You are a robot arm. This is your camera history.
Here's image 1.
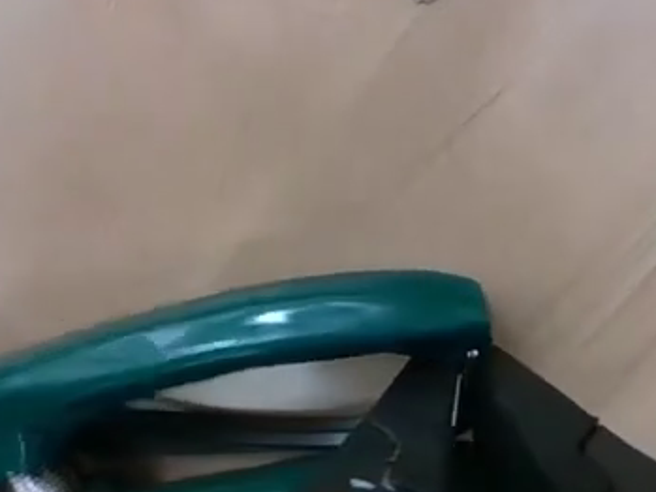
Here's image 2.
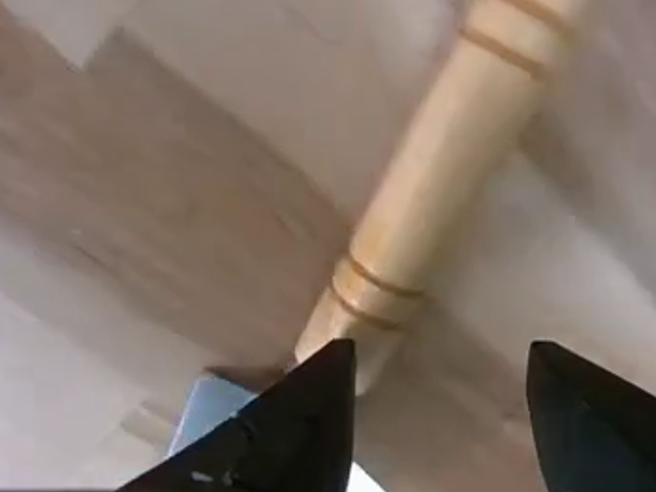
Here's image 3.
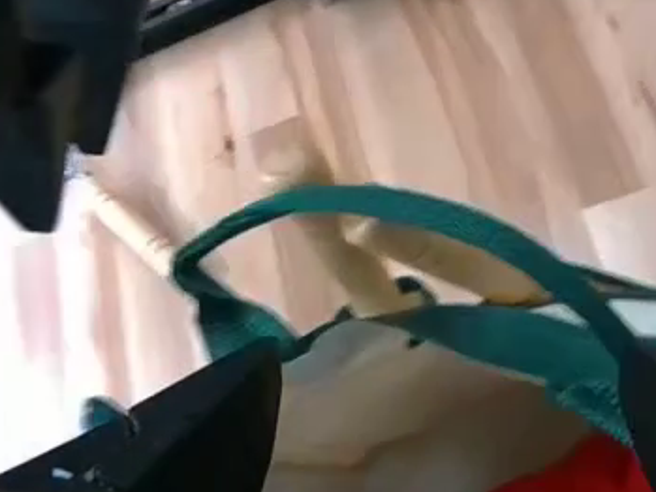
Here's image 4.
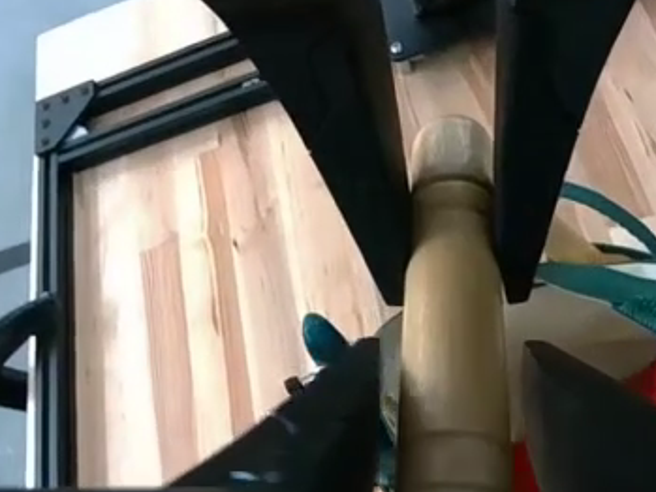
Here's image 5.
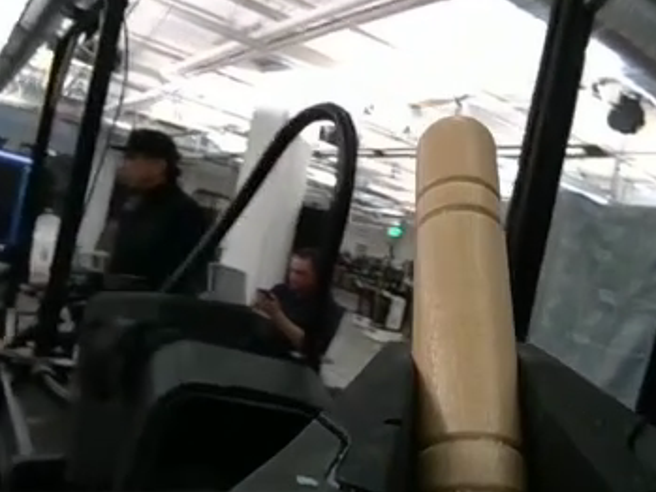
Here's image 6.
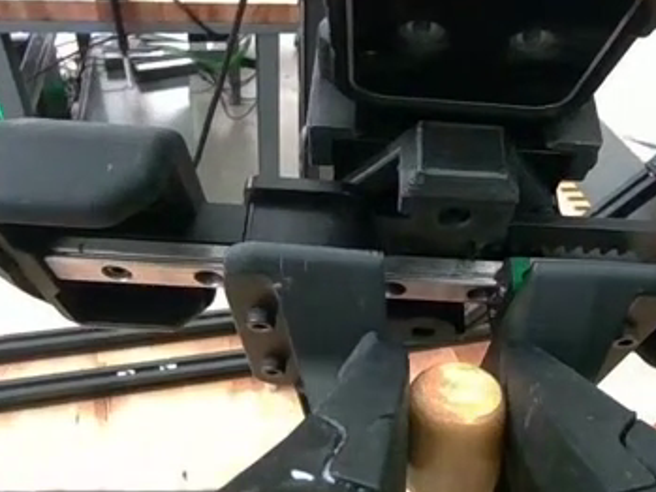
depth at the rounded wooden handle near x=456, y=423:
9.1cm
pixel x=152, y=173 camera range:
11.8cm
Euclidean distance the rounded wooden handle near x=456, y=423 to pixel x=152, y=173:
7.1cm
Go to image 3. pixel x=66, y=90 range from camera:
17.5cm
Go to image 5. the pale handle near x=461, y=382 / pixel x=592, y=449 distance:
2.6cm
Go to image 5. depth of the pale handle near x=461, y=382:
8.9cm
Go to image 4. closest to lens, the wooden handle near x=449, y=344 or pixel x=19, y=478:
the wooden handle near x=449, y=344
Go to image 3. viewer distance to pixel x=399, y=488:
22.7cm
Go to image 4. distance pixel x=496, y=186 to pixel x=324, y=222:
37.1cm
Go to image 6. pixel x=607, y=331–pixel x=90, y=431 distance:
49.8cm
